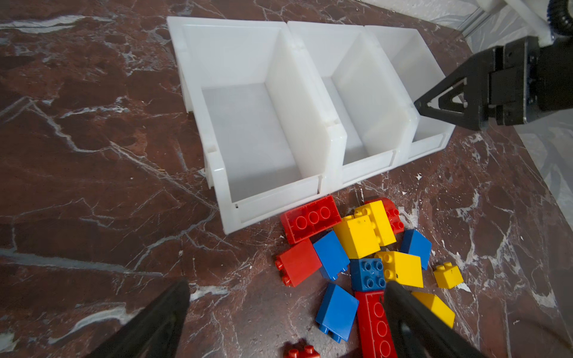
Question: Pushing a blind up over this picture from the bottom, which disappears first: the yellow brick seen at (430, 300) or the red lego seen at (315, 217)?
Answer: the yellow brick

Question: Suppose the picture is spun 180°: on which side of the red lego seen at (315, 217) does the yellow brick seen at (430, 300) land, left or right?
Answer: left

Question: If this camera image were flipped horizontally once, which side of the yellow brick seen at (430, 300) would the blue brick seen at (339, 306) be on: left or right?
Answer: right

